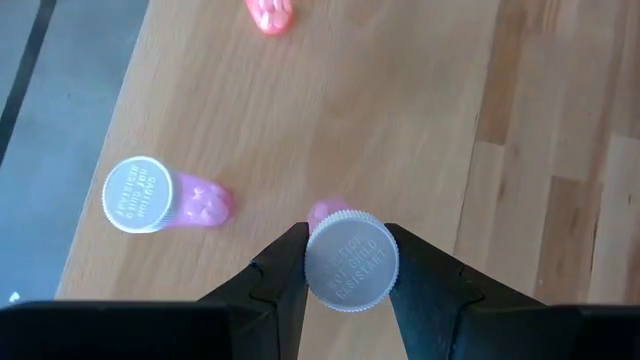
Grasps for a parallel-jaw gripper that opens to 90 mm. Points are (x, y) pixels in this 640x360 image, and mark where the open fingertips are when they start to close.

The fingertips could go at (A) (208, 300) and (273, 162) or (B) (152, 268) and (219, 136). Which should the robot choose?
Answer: B

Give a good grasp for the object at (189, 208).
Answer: [[174, 258], [194, 144]]

